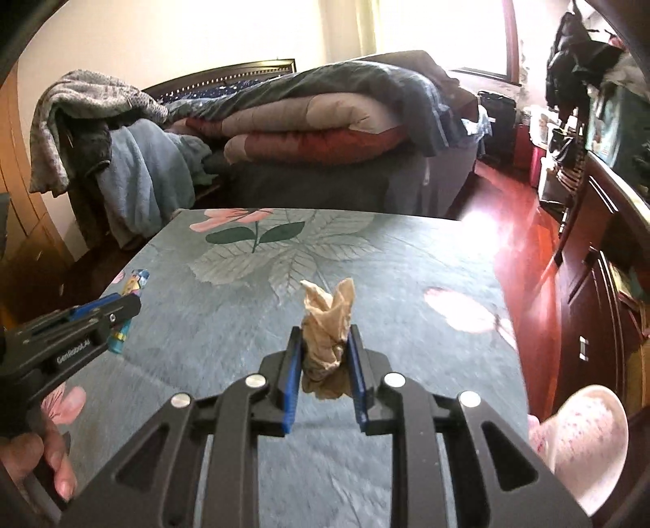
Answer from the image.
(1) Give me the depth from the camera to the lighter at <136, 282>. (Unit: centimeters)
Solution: About 16.9 centimeters.
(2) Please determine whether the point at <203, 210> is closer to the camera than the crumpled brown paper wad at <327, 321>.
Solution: no
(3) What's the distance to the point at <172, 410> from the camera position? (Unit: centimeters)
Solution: The point at <172, 410> sits about 5.7 centimeters away.
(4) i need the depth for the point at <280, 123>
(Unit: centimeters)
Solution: The camera is 53.8 centimeters from the point at <280, 123>.
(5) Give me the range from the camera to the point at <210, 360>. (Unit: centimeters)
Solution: It's about 20.9 centimeters away.
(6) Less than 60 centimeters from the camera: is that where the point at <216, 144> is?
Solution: no
